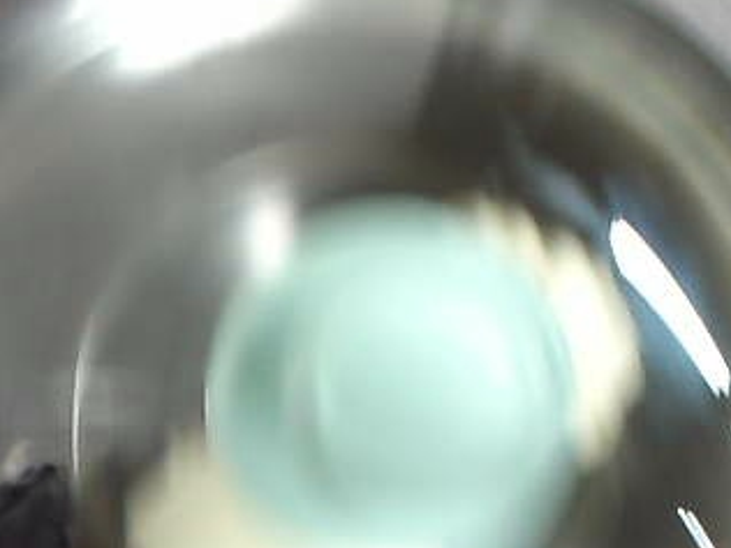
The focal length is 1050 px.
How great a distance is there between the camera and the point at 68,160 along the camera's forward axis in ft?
0.572

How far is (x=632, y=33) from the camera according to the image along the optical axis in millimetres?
171

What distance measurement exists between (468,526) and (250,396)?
0.032m

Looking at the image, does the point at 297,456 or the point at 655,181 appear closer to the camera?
the point at 297,456

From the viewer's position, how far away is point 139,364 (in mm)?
200

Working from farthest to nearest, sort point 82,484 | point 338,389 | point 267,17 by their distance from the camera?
1. point 82,484
2. point 267,17
3. point 338,389

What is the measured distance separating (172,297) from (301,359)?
86 mm

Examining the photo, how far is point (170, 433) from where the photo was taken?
20.1 cm

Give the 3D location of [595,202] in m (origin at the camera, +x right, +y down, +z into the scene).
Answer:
(0.041, -0.013, 0.184)

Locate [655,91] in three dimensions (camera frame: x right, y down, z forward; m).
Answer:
(0.049, -0.031, 0.173)

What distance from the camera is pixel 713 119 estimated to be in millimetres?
169

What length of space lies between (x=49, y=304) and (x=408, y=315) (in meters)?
0.090

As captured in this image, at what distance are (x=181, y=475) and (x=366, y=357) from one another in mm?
93

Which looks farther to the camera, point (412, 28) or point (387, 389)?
point (412, 28)

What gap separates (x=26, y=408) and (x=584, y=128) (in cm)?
10.7

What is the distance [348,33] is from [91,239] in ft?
0.188

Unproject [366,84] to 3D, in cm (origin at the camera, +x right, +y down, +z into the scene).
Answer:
(0.0, -3.4, 18.7)

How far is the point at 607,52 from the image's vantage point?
0.174 metres

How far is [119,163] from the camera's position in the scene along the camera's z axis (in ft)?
0.592

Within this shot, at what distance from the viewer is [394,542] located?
0.431 ft

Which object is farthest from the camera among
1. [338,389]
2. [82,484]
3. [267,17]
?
[82,484]

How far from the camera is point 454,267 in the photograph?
123 mm
